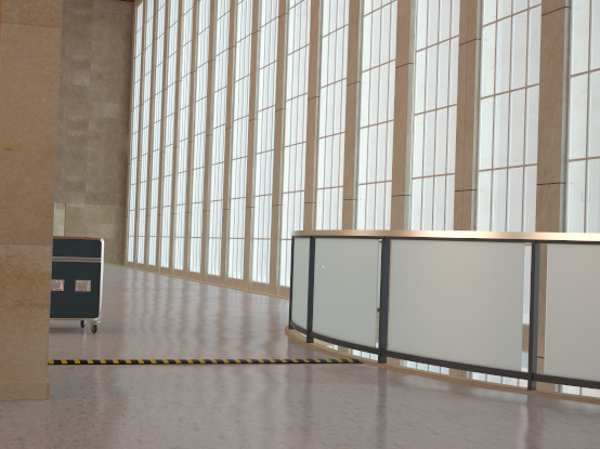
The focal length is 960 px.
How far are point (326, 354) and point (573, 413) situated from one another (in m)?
4.77

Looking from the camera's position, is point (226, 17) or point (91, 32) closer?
point (226, 17)

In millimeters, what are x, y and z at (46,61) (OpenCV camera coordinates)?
(-2400, -1546, 8938)

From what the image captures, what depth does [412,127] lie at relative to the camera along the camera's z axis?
25.5 metres

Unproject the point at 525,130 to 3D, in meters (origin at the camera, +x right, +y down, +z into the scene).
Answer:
(4.78, -2.00, 20.61)

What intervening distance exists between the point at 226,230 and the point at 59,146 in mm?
24931

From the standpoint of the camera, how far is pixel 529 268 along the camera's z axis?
2035 centimetres

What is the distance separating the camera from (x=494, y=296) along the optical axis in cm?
1113

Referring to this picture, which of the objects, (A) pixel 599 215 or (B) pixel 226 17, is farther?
(B) pixel 226 17

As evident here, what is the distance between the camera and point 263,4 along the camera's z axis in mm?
37738

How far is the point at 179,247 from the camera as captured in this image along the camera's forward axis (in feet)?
162

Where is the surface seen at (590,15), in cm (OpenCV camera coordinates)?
(558, -402, 1871)

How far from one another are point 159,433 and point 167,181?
4552 cm

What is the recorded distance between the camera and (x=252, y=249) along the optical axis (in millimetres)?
37722

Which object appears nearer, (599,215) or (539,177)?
(599,215)

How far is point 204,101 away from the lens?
45764 mm

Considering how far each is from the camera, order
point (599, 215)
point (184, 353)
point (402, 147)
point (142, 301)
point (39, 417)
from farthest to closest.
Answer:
1. point (402, 147)
2. point (142, 301)
3. point (599, 215)
4. point (184, 353)
5. point (39, 417)

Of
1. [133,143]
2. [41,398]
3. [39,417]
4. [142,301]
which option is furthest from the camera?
[133,143]

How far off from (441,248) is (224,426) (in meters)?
4.67

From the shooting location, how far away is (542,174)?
1978 centimetres

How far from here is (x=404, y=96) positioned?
2569 centimetres

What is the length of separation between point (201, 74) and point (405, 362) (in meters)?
24.9

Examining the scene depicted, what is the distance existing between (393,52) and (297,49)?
785cm
